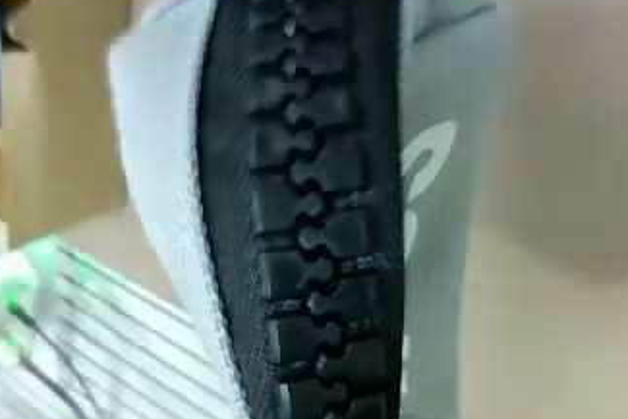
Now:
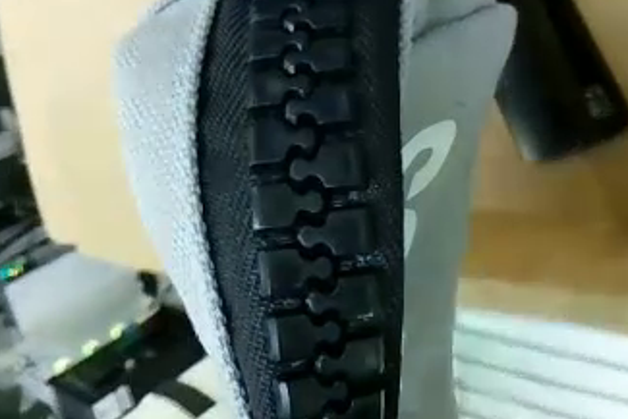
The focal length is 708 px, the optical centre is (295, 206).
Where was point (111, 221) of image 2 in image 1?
out of view
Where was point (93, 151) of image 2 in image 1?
out of view
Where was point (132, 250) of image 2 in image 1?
out of view
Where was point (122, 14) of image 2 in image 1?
out of view
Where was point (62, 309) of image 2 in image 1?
out of view
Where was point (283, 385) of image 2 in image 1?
on the gripper
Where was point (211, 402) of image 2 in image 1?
out of view
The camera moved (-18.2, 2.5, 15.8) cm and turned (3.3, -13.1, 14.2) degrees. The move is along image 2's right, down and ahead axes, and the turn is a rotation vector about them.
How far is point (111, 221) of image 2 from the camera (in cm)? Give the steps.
Match in image 1: out of view, so can't triangulate
Depth ≈ 39.6 cm
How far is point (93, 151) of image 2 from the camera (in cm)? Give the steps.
Match in image 1: out of view, so can't triangulate
Depth ≈ 38.9 cm
